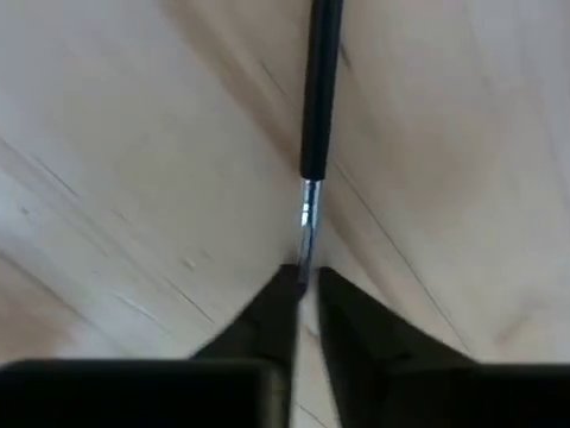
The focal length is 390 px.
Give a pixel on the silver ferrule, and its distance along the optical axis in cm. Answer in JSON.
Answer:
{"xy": [305, 232], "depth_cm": 9.4}

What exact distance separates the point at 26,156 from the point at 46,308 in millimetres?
44

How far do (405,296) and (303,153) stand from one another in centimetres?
5.1

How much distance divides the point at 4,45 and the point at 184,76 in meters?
0.03

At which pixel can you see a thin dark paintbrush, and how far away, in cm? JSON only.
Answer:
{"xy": [316, 96], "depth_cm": 7.5}

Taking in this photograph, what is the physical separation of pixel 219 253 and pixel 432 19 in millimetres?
68

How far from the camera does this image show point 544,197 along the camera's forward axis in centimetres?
9.3

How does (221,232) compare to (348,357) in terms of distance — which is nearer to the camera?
(348,357)

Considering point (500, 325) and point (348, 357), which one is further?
point (500, 325)

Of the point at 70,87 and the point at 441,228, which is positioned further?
the point at 441,228

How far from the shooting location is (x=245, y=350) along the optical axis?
0.200ft

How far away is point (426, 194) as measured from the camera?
0.09 meters

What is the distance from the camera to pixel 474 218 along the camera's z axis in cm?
9.5

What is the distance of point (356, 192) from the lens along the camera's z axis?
90 mm

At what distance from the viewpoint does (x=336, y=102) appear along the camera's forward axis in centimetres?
8.0

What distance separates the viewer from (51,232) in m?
0.09

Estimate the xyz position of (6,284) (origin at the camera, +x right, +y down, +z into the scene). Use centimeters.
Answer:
(-7.3, 1.9, 9.8)

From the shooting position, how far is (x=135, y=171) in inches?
3.34

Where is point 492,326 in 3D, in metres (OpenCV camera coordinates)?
(0.059, 0.032, 0.112)
